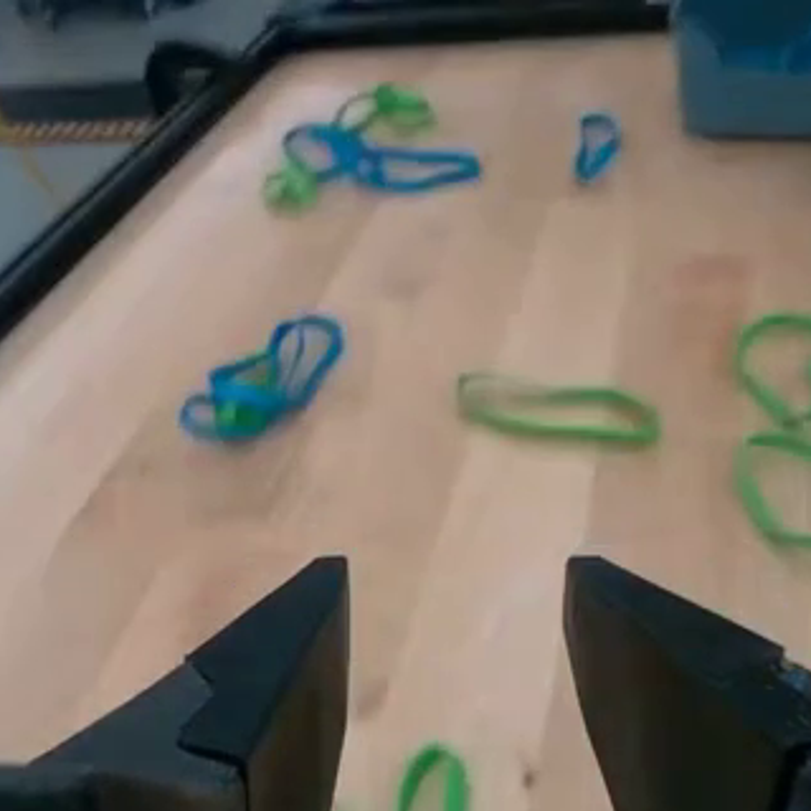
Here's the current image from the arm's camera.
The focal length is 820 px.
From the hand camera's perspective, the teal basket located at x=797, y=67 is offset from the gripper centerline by 10.3cm up.
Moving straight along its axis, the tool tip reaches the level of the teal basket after 35.5cm.
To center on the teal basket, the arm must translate right.
